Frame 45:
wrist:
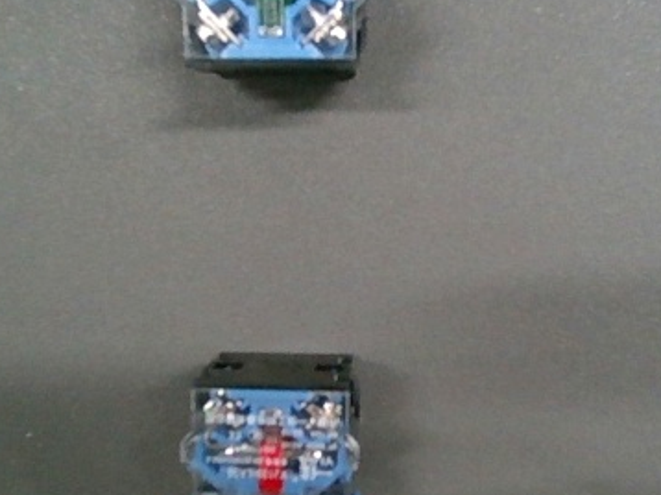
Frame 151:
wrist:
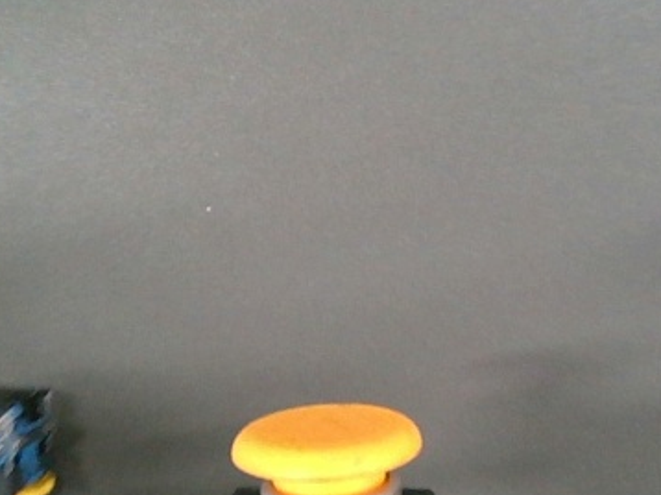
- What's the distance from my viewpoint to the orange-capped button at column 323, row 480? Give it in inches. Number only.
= 5.4
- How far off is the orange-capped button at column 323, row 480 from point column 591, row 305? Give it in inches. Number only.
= 6.0
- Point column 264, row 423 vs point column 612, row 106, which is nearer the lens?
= point column 264, row 423
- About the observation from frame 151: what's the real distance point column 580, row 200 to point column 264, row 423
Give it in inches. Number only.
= 5.9
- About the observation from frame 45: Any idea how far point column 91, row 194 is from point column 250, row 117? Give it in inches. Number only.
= 1.6
